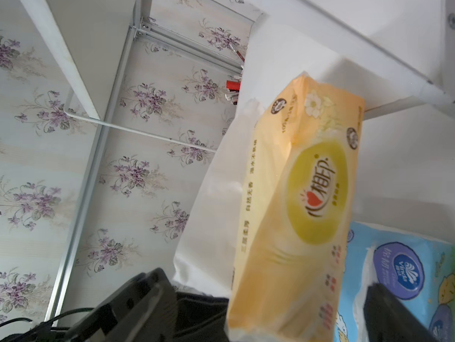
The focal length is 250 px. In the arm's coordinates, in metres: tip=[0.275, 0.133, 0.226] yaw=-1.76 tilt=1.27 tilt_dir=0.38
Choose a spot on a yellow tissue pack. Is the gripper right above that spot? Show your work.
Yellow tissue pack: pixel (298, 185)
Spot straight below the gripper: (306, 296)
Gap right in the picture ≈ 0.005 m (measured in the arm's xy plane; from this camera angle, the point appears left of the landing spot)
Gap up in the picture ≈ 0.042 m
Picture right, in the arm's axes = (cos(yaw), sin(yaw)) = (cos(-1.76), sin(-1.76)) = (-0.188, -0.982)
Picture up, in the arm's axes = (-sin(yaw), cos(yaw)) = (0.982, -0.188)
Move = gap right × picture right + gap up × picture up = 0.005 × (-0.188, -0.982) + 0.042 × (0.982, -0.188) = (0.040, -0.013) m
Target = tip + move = (0.275, 0.133) + (0.040, -0.013) = (0.315, 0.120) m
Length of the move = √(0.040² + (-0.013)²) = 0.042 m
Lined up (within 0.02 m)? 0.042 ≥ 0.02, so no
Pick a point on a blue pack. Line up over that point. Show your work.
Blue pack: pixel (393, 258)
Spot straight below the gripper: (306, 296)
Gap right in the picture ≈ -0.058 m (measured in the arm's xy plane; from this camera angle, the point appears right of the landing spot)
Gap up in the picture ≈ 0.027 m
Picture right, in the arm's axes = (cos(yaw), sin(yaw)) = (cos(-1.76), sin(-1.76)) = (-0.188, -0.982)
Picture up, in the arm's axes = (-sin(yaw), cos(yaw)) = (0.982, -0.188)
Move = gap right × picture right + gap up × picture up = -0.058 × (-0.188, -0.982) + 0.027 × (0.982, -0.188) = (0.037, 0.052) m
Target = tip + move = (0.275, 0.133) + (0.037, 0.052) = (0.312, 0.185) m
Length of the move = √(0.037² + 0.052²) = 0.064 m
Lined up to begin with (within 0.02 m)? 0.064 ≥ 0.02, so no
